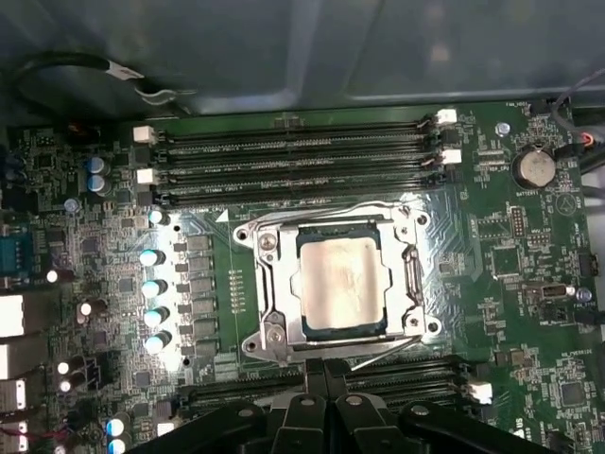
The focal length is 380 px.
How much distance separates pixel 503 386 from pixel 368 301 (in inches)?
3.48

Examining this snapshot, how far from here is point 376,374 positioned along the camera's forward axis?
0.618ft

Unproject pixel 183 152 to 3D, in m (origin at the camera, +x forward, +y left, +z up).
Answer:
(0.188, 0.058, 0.039)

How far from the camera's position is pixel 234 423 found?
0.326 feet

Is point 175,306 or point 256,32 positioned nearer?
point 256,32

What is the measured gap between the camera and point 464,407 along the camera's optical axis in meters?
0.183

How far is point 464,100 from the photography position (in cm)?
20.5

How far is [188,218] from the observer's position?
0.188 meters

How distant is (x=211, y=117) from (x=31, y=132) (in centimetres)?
8.9

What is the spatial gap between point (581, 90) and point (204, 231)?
21.8cm

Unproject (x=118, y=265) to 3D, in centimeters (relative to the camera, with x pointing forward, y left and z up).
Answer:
(18.4, 8.9, -1.7)

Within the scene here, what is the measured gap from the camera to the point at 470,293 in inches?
7.79

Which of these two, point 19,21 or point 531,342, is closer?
point 19,21

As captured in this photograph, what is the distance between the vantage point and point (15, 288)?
0.568ft

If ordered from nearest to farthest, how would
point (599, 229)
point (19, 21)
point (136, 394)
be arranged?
point (19, 21)
point (136, 394)
point (599, 229)

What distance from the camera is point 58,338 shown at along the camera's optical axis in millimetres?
179

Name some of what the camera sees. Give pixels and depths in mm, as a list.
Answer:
- coin battery (533, 169): 199 mm
- cpu cover (272, 284): 185 mm

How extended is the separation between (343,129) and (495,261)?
0.108 metres
